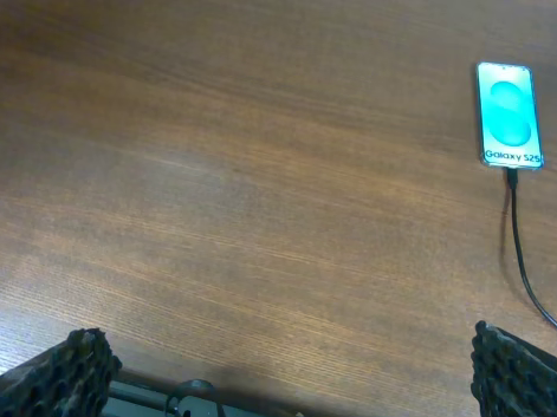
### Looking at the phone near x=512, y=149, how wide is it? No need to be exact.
Approximately 7 cm.

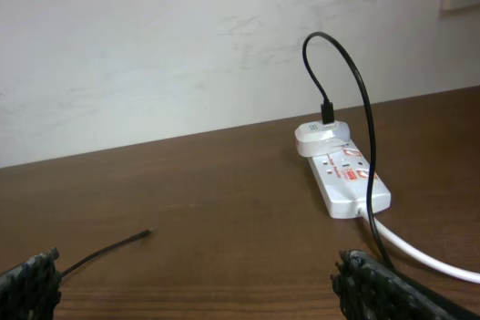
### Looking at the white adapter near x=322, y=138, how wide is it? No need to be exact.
Approximately 4 cm.

